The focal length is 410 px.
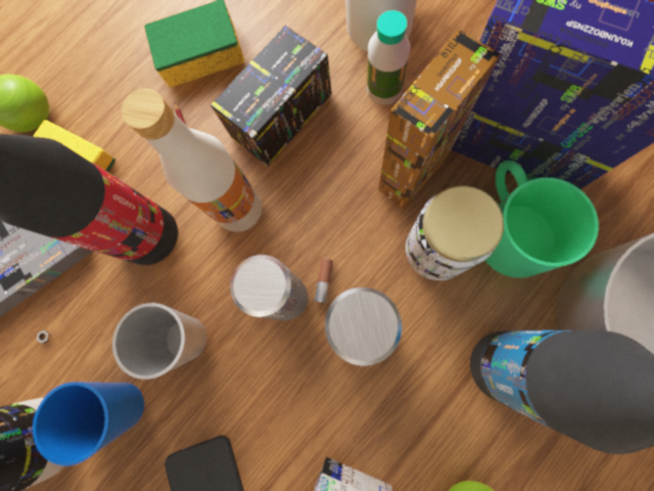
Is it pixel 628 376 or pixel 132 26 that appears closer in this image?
pixel 628 376

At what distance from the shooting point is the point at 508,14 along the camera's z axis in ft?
0.985

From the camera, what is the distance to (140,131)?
0.280 metres

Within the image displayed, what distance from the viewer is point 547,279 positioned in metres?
0.460

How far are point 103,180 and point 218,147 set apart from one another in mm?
105

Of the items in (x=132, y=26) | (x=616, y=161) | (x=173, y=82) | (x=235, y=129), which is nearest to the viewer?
(x=616, y=161)

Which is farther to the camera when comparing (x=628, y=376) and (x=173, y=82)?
(x=173, y=82)

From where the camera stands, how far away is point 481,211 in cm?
35.4

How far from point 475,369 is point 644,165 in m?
0.318

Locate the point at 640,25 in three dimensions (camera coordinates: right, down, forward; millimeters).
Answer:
(225, -158, 291)

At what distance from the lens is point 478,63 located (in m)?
0.320

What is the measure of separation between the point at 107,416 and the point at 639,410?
0.409 m

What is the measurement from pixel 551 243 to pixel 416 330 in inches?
7.23

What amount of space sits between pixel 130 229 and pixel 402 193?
0.286 m

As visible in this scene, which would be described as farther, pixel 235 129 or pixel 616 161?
pixel 235 129

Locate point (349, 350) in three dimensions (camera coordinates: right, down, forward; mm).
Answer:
(19, 88, 341)

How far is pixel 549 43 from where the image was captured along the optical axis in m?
0.297

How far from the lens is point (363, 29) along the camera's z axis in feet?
1.644

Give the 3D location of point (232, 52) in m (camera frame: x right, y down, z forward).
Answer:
(-0.121, -0.247, 0.520)

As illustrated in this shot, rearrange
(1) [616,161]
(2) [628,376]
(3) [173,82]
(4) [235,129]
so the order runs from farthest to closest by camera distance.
(3) [173,82] > (4) [235,129] > (1) [616,161] > (2) [628,376]

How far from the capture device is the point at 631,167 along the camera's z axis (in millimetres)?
480

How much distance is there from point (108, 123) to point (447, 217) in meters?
0.459

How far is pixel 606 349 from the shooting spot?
0.247m
